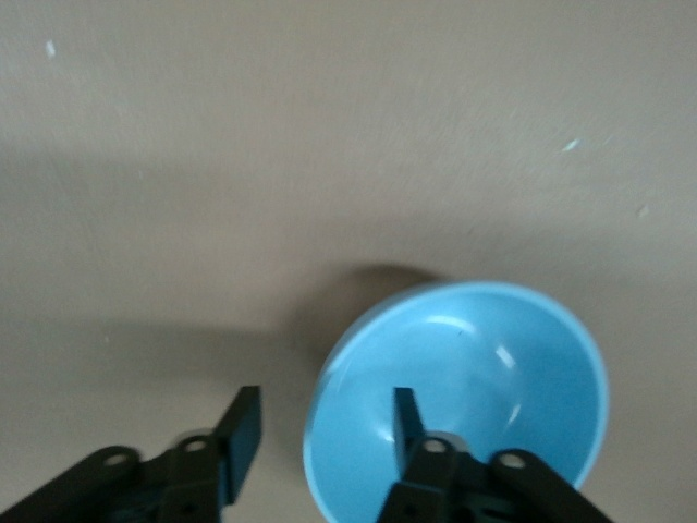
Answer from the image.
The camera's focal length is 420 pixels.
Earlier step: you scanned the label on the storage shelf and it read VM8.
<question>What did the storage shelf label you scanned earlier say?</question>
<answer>The storage shelf label read VM8.</answer>
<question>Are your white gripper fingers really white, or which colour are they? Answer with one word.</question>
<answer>Black</answer>
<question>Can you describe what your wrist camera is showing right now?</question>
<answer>A shiny, round blue bowl sits on a plain greyish-beige surface, with its open side visible. My two black gripper fingers reach in from the bottom of the view, and one of them overlaps the bowl. A few small pale specks are scattered on the surface.</answer>
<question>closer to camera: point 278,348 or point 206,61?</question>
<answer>Point 206,61.</answer>
